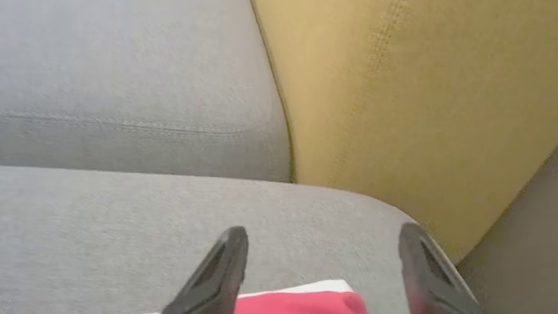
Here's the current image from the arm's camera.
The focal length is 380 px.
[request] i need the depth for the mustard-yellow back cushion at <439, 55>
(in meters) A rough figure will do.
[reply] about 0.33 m
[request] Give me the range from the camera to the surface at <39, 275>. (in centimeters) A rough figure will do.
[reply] about 20 cm
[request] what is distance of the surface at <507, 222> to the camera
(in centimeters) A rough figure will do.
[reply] about 50 cm
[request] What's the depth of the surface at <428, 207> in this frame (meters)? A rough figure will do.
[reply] about 0.45 m
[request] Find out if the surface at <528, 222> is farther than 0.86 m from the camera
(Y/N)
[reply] N
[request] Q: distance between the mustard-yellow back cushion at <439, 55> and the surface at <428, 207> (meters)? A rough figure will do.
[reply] about 0.20 m
